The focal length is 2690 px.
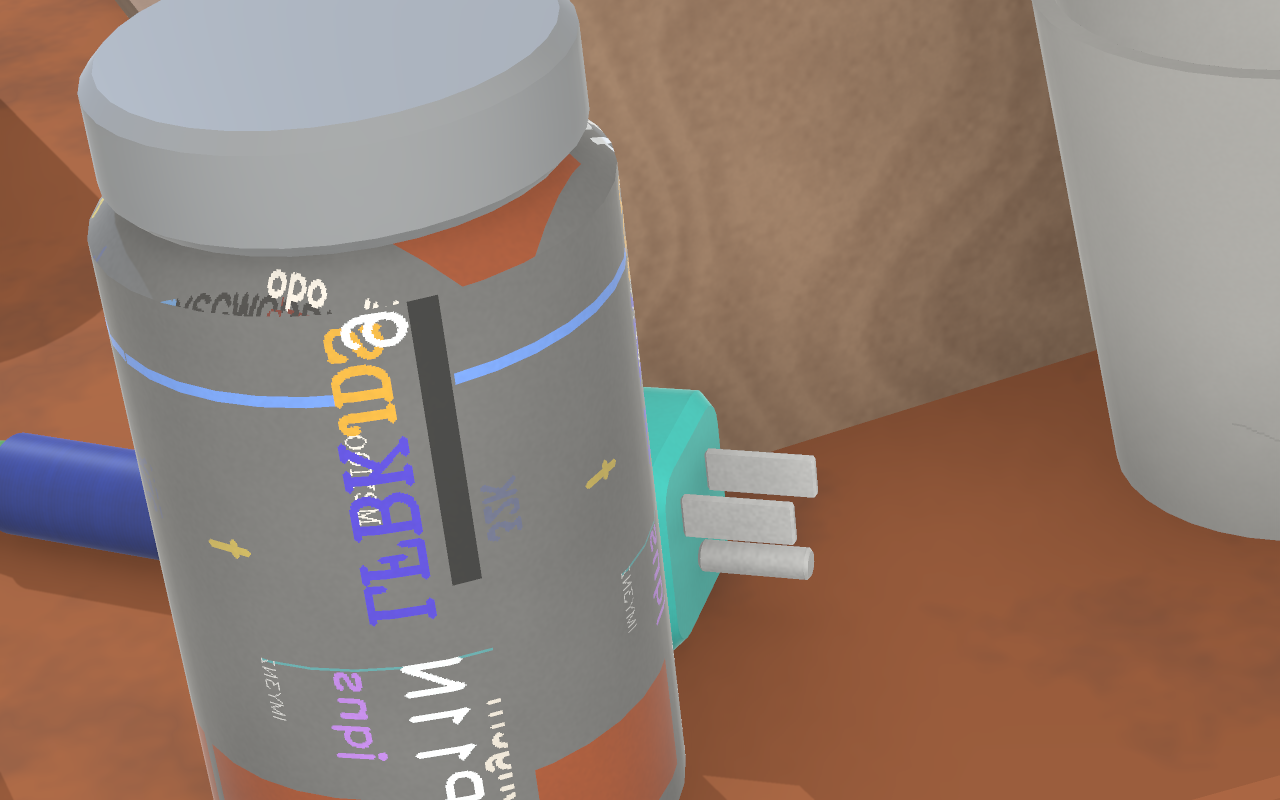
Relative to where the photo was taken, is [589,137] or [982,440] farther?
[982,440]

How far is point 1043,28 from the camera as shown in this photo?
15.11 inches

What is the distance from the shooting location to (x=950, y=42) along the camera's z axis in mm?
420

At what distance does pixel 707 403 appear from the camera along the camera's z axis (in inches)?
15.58

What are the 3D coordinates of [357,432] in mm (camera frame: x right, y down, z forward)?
(-31, 4, 298)

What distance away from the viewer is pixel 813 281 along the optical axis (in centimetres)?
42.9

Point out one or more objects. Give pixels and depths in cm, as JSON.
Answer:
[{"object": "jar", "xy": [386, 397], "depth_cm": 29.7}]

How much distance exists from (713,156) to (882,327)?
0.046 meters

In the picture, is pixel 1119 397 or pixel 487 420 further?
pixel 1119 397

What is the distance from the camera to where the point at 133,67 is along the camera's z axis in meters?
0.305

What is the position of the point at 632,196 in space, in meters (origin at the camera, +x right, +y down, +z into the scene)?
(-0.001, -0.031, 0.409)

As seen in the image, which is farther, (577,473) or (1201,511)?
(1201,511)

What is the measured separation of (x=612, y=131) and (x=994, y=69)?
0.065 meters

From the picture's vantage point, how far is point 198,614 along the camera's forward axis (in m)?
0.324

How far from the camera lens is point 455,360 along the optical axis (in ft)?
0.975

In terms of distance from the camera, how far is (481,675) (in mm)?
317

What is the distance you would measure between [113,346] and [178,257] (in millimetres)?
22
